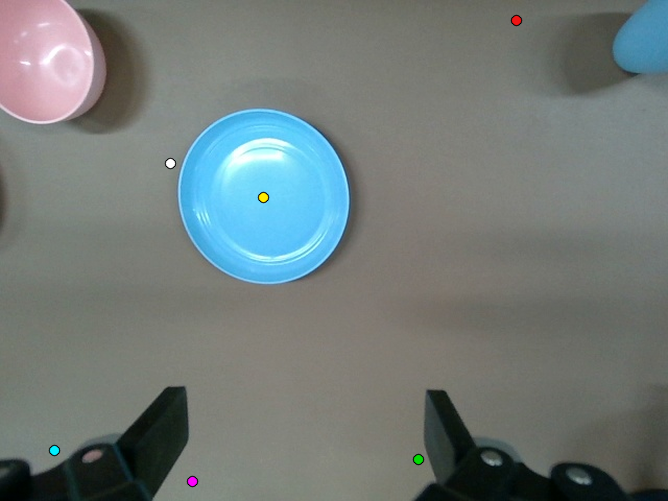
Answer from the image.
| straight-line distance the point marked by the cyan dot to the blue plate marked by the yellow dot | 50.9 cm. |
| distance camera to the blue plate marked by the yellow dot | 47.7 cm. |
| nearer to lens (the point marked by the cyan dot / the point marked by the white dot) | The point marked by the white dot. |
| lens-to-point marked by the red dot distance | 41.5 cm. |
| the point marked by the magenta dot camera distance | 58.9 cm. |
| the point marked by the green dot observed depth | 54.2 cm. |
